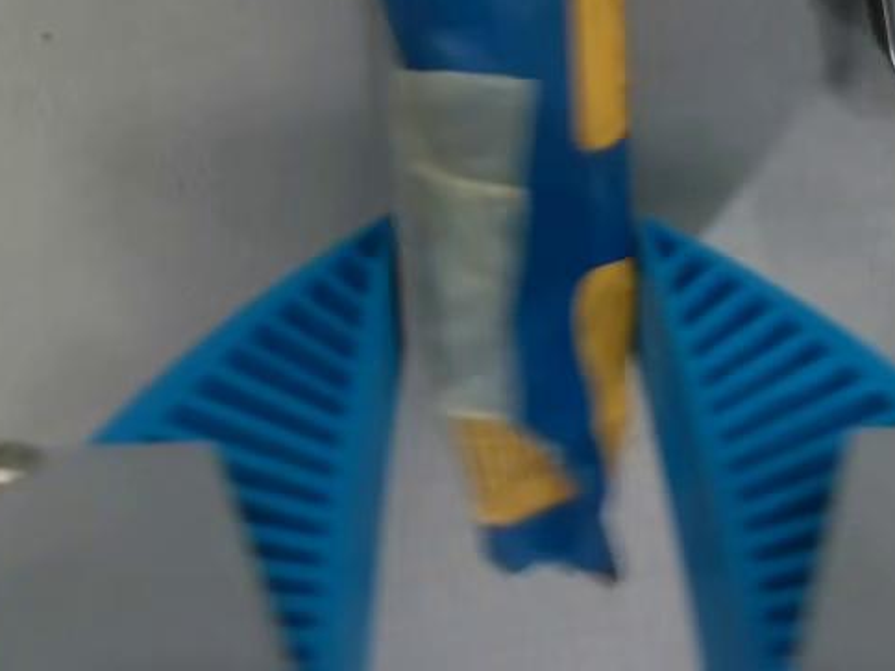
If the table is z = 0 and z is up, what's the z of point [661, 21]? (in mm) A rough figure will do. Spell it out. zero millimetres
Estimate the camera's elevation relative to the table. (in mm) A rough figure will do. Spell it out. one hundred ninety-two millimetres
